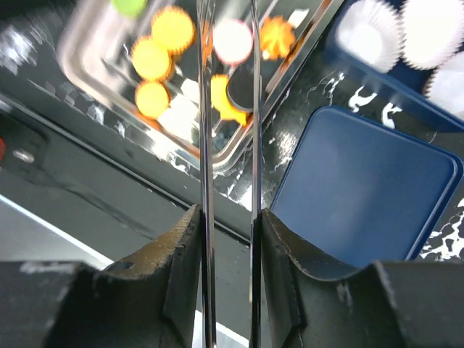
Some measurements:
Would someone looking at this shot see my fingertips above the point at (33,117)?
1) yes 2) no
2) no
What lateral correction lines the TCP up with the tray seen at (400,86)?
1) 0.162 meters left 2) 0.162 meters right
2) 0.162 meters right
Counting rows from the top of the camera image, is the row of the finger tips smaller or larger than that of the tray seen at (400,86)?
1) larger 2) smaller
1) larger
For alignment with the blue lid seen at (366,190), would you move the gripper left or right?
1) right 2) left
1) right
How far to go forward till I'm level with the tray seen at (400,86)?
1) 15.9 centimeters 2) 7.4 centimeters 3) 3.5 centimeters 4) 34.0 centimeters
1) 15.9 centimeters
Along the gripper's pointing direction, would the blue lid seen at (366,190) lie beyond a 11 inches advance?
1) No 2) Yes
1) No
